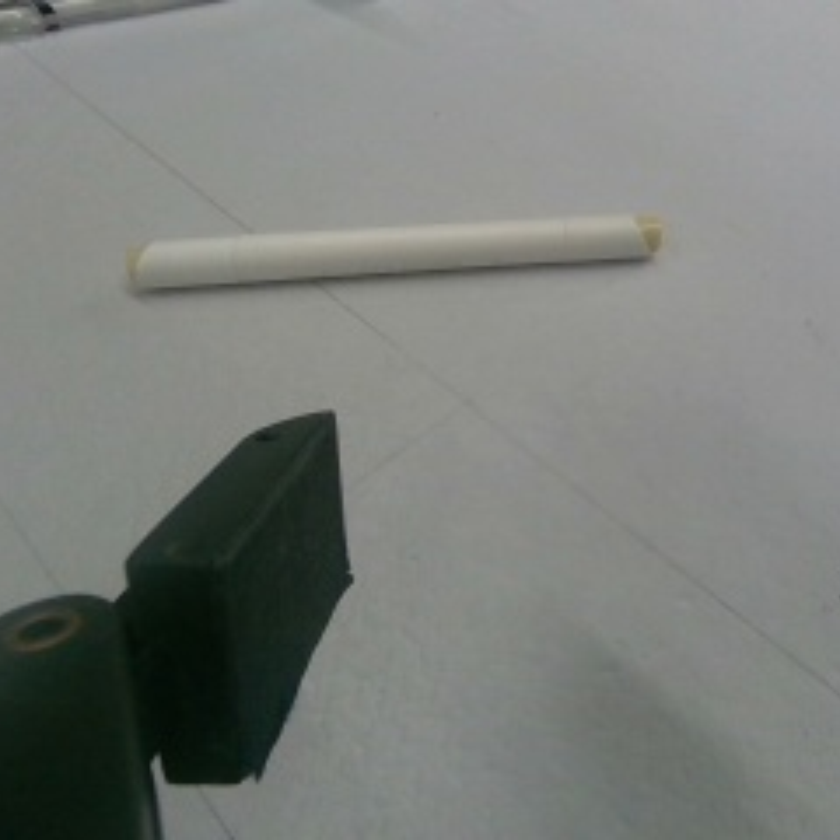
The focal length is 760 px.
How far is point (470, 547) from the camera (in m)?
0.162
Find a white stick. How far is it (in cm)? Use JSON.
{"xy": [180, 264], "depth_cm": 20.4}
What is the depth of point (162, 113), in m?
0.270
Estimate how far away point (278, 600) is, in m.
0.079
